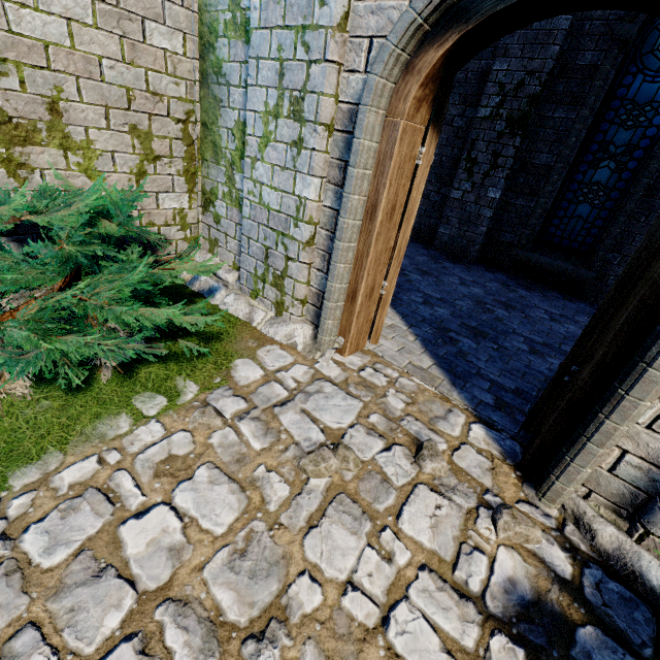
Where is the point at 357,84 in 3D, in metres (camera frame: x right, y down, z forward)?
(0.19, -1.75, 2.35)

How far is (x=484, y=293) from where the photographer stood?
5680mm

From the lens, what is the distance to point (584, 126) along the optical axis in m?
5.67

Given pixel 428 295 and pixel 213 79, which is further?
pixel 428 295

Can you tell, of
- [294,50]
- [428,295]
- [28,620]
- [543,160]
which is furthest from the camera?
[543,160]

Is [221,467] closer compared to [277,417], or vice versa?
[221,467]

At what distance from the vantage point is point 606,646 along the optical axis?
161 centimetres

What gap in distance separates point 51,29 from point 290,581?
435 cm

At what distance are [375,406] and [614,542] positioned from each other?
1.66 metres

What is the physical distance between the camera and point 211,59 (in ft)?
11.0

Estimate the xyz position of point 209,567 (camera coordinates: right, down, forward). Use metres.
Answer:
(-0.64, 1.27, 1.76)

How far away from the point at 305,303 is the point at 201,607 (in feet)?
7.81

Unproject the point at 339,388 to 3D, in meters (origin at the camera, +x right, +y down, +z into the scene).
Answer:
(0.09, 0.51, 2.89)

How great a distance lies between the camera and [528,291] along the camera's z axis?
6.23m

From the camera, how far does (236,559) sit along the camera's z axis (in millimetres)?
1795

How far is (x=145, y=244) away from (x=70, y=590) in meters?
3.41

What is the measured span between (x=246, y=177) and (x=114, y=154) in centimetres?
140

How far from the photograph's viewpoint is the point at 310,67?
2.43 m

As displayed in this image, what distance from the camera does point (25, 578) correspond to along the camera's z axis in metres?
1.62

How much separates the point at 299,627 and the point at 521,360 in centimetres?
345

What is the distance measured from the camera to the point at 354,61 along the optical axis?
7.60ft

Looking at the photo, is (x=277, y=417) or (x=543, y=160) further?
(x=543, y=160)

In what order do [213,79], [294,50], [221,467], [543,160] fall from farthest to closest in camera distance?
[543,160]
[213,79]
[294,50]
[221,467]
